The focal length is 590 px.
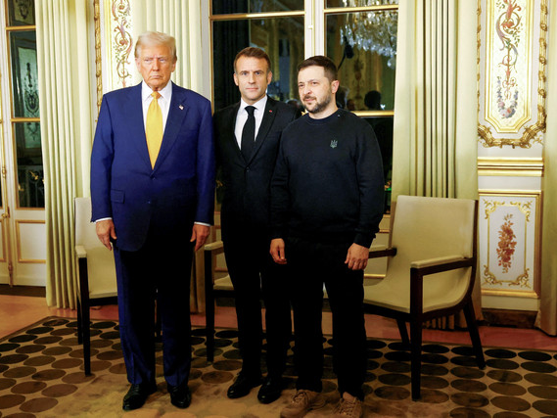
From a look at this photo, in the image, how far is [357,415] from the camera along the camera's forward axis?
239 centimetres

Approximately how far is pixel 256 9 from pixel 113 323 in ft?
7.57

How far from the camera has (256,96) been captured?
253 cm

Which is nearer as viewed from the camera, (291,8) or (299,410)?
(299,410)

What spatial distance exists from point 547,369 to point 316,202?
1.53m

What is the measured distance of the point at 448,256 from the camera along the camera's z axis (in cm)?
285

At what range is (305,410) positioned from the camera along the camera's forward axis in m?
2.47

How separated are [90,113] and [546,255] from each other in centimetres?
309

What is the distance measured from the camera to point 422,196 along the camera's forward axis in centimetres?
349

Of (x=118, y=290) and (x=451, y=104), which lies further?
(x=451, y=104)

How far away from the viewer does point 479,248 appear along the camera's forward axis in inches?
143

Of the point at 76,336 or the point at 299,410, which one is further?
the point at 76,336

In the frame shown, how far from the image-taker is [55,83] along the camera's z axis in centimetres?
410

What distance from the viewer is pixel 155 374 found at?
274 cm

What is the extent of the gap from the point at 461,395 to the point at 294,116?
144cm

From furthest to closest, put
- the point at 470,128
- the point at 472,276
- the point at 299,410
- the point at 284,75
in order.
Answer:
1. the point at 284,75
2. the point at 470,128
3. the point at 472,276
4. the point at 299,410

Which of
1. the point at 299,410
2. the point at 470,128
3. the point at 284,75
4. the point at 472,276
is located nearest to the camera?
the point at 299,410

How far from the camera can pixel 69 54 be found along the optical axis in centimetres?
405

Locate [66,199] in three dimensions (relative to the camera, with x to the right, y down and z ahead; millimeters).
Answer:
(-1494, -69, 4132)

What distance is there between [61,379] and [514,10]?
3213 millimetres

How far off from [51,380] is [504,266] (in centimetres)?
266

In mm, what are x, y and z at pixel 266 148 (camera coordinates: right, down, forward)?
(-50, -260, 2531)

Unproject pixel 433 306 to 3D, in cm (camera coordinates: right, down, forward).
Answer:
(71, 45, 274)
